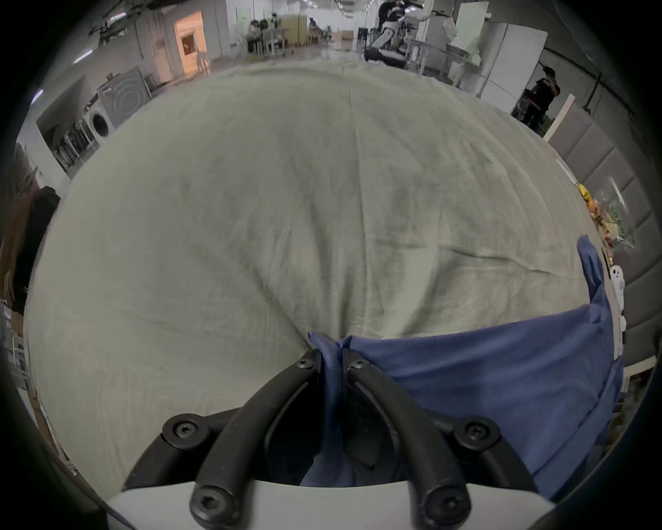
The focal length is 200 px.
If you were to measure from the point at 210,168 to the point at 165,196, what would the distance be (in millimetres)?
49

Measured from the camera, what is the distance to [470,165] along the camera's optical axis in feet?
0.54

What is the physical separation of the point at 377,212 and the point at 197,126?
262 millimetres

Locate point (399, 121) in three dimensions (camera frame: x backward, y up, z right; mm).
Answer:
(-184, 172, 81)

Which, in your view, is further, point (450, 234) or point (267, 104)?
point (267, 104)

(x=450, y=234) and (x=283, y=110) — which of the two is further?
(x=283, y=110)

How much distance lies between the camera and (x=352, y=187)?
0.13 metres

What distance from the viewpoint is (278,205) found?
12.6cm

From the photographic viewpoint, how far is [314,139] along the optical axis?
0.506 feet

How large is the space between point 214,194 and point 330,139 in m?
0.11

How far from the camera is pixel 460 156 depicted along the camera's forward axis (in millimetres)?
167

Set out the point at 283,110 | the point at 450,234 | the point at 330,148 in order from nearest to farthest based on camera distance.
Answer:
the point at 450,234
the point at 330,148
the point at 283,110

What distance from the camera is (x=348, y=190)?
131 millimetres

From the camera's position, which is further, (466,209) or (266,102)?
(266,102)

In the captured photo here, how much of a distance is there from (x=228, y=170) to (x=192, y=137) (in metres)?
0.11

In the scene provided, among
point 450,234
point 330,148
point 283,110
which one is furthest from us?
point 283,110

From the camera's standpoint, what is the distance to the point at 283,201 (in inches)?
4.94

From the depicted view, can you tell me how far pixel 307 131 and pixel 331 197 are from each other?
9.2cm

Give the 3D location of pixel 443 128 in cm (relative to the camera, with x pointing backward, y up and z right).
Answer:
(-19.5, 18.7, 15.2)

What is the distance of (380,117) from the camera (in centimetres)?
18.4

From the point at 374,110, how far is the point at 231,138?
6.79 inches

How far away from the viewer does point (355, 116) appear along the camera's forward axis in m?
0.18

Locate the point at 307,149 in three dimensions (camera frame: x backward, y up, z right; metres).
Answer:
(-0.147, 0.099, -0.020)
